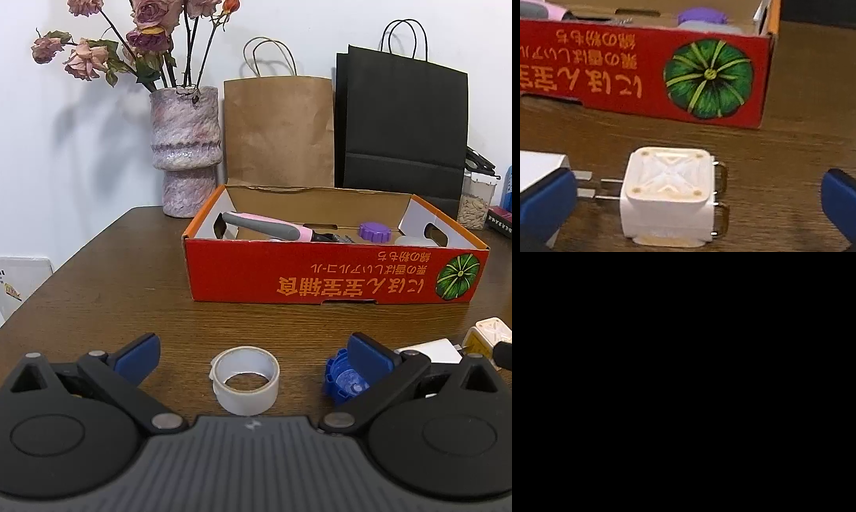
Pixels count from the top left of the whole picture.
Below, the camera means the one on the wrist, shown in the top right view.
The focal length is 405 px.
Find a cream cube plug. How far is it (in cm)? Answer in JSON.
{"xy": [670, 196], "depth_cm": 17.2}
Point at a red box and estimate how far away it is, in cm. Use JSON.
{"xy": [591, 68], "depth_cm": 27.4}
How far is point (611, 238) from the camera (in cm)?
18.6
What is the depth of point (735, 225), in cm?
19.8
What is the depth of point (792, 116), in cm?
29.5
